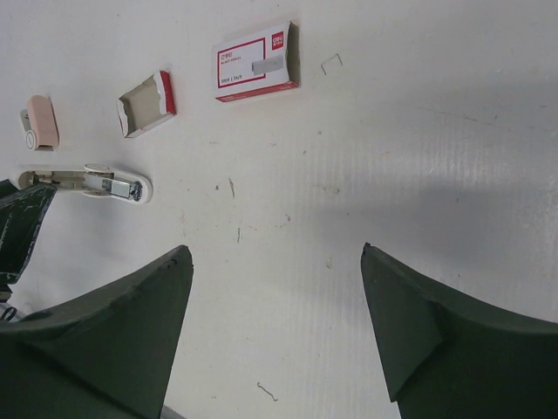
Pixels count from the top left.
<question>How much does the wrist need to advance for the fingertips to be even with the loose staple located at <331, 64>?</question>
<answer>I'd say 12.4 centimetres.</answer>
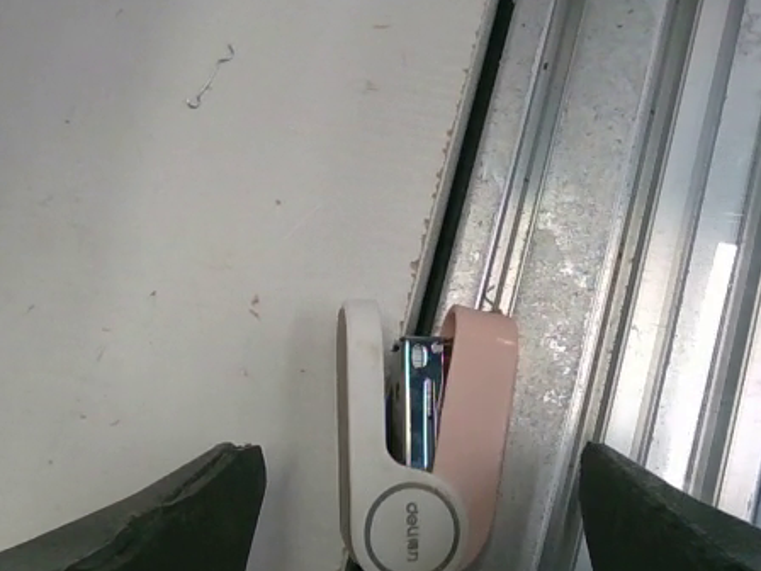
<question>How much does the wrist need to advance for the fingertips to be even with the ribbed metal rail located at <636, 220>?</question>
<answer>I'd say 6.2 centimetres.</answer>
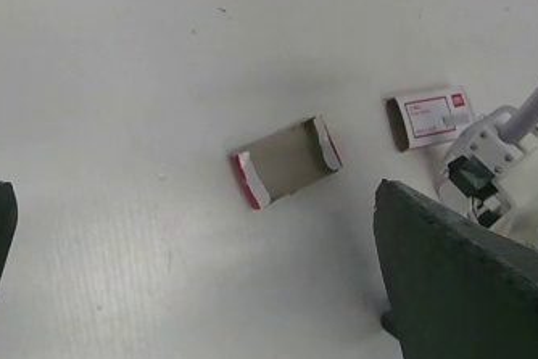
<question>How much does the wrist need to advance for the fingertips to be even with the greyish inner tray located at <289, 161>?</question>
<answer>I'd say 16.2 centimetres.</answer>
